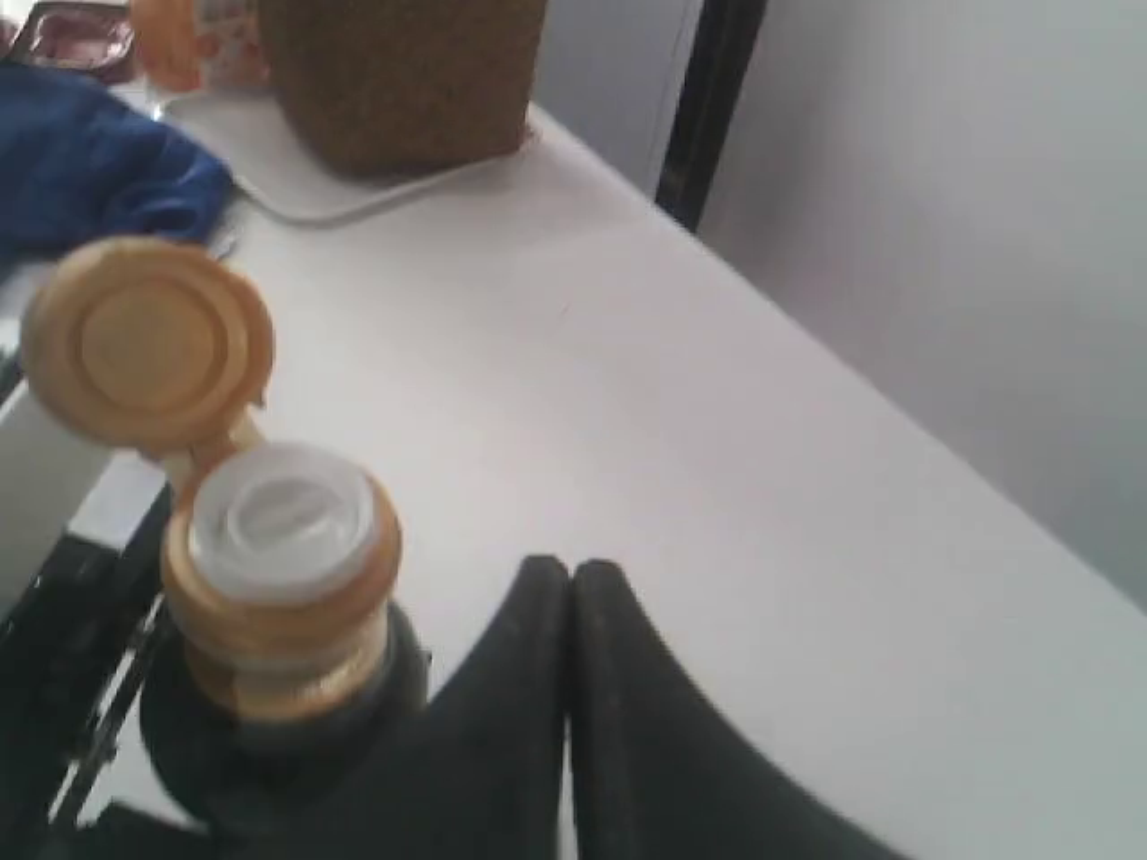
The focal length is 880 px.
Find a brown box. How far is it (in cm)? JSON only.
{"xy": [404, 72], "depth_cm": 59.9}
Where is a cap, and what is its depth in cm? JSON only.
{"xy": [147, 339], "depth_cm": 15.5}
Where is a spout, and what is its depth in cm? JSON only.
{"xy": [280, 520], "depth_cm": 15.8}
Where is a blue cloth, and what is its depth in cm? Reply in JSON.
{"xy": [92, 171], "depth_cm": 54.6}
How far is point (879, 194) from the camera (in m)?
1.07
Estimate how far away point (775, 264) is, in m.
1.25
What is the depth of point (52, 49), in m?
0.69
